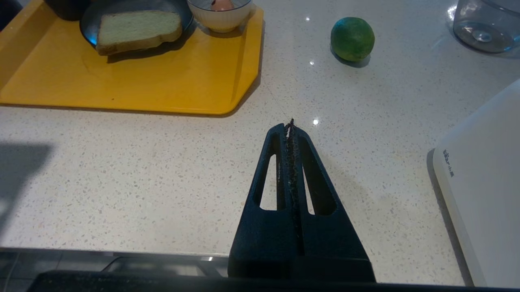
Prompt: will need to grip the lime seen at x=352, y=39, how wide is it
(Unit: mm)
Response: around 69 mm

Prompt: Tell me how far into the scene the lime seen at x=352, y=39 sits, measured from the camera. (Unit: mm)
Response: around 413 mm

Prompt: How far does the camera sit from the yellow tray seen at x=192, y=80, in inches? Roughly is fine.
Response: around 17 in

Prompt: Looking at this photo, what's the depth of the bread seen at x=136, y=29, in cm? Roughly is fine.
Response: around 43 cm

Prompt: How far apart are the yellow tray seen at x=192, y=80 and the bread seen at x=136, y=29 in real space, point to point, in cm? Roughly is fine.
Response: around 13 cm

